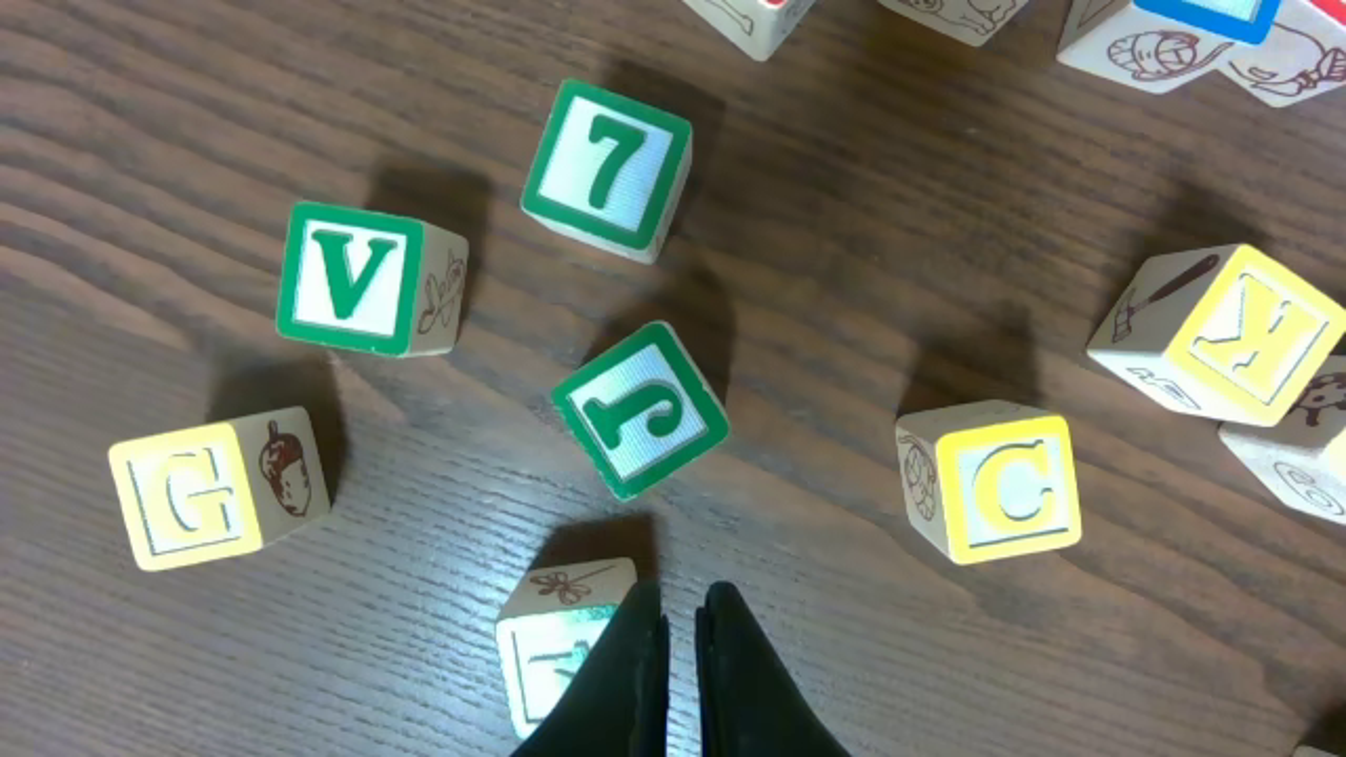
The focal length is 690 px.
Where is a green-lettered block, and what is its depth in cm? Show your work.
Location: (638, 402)
Edge pixels: (585, 447), (699, 373)
Span in pixels = √((699 - 585)² + (447 - 373)²) = 136 px
Actual span ≈ 3.0 cm
Depth = focal length · actual span / span in pixels = 690 · 3.0 / 136 = 15.2 cm
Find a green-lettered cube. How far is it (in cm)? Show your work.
Location: (615, 150)
Edge pixels: (584, 240), (634, 101)
Span in pixels = √((634 - 584)² + (240 - 101)²) = 148 px
Actual span ≈ 3.1 cm
Depth = focal length · actual span / span in pixels = 690 · 3.1 / 148 = 14.5 cm
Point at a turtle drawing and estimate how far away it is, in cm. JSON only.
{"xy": [1157, 53], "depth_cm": 15.4}
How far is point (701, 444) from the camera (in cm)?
15.0
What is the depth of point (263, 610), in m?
0.19
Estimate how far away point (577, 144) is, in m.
0.15
